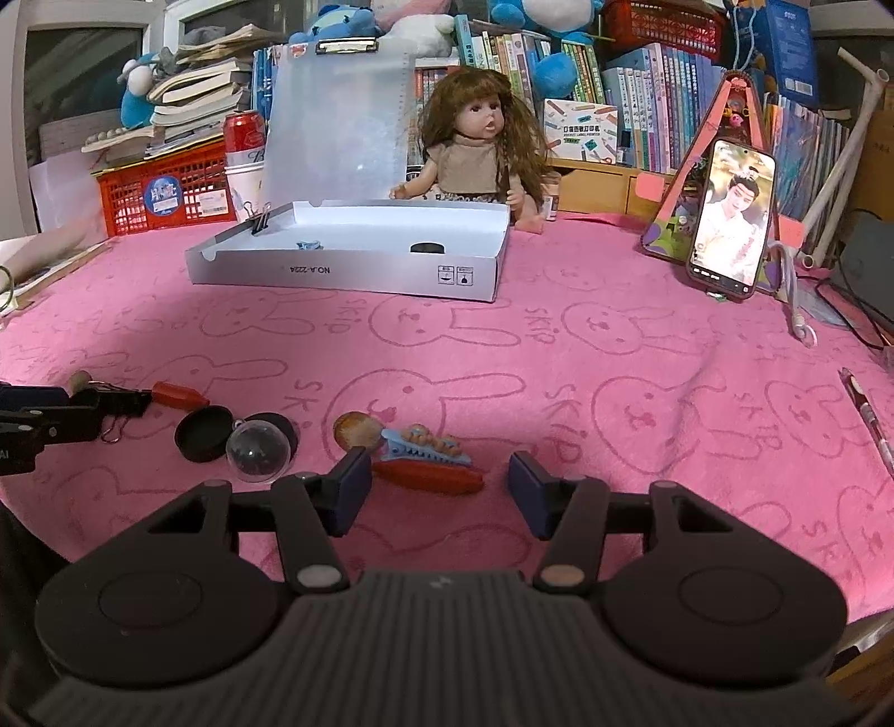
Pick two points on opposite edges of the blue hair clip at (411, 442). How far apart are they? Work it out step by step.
True size ≈ 3.1 cm
Edge pixels: (385, 441), (458, 446)
Size in the image = √((458 - 385)² + (446 - 441)²) = 73 px
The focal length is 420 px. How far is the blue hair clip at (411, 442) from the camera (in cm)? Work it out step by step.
Distance from the camera = focal length × true size / size in the image = 420 × 3.1 / 73 = 17.8 cm
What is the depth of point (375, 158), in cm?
55.4
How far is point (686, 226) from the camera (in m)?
0.411
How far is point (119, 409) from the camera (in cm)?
18.5
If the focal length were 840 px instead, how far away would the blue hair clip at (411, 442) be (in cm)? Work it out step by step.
Distance from the camera = focal length × true size / size in the image = 840 × 3.1 / 73 = 35.7 cm
